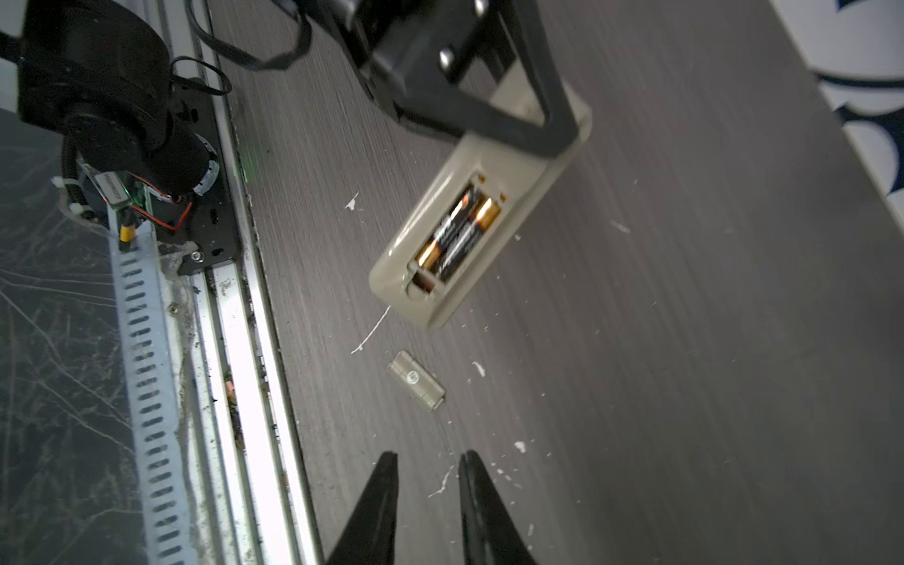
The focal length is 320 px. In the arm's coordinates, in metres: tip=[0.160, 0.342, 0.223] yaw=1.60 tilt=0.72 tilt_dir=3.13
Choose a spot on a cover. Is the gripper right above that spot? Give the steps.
Cover: pixel (416, 380)
Going straight down, the gripper lands at: (419, 403)
Error right in the picture ≈ -0.002 m
Error up in the picture ≈ 0.020 m
Picture right, in the arm's axes = (cos(yaw), sin(yaw)) = (cos(1.60), sin(1.60)) = (-0.029, 1.000)
Picture up, in the arm's axes = (-sin(yaw), cos(yaw)) = (-1.000, -0.029)
Move = error right * picture right + error up * picture up = -0.002 * (-0.029, 1.000) + 0.020 * (-1.000, -0.029) = (-0.020, -0.003) m
Target = tip + move = (0.160, 0.342) + (-0.020, -0.003) = (0.140, 0.339) m
Distance to move = sqrt((-0.020)^2 + (-0.003)^2) = 0.02022 m
Lined up (within 0.02 m)? 0.02022 >= 0.02, so no
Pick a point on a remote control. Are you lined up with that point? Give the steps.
Remote control: pixel (526, 181)
Going straight down, the gripper lands at: (419, 403)
Error right in the picture ≈ 0.049 m
Error up in the picture ≈ 0.108 m
Picture right, in the arm's axes = (cos(yaw), sin(yaw)) = (cos(1.60), sin(1.60)) = (-0.029, 1.000)
Picture up, in the arm's axes = (-sin(yaw), cos(yaw)) = (-1.000, -0.029)
Move = error right * picture right + error up * picture up = 0.049 * (-0.029, 1.000) + 0.108 * (-1.000, -0.029) = (-0.109, 0.046) m
Target = tip + move = (0.160, 0.342) + (-0.109, 0.046) = (0.051, 0.388) m
Distance to move = sqrt((-0.109)^2 + 0.046^2) = 0.118 m
Lined up (within 0.02 m)? 0.118 >= 0.02, so no
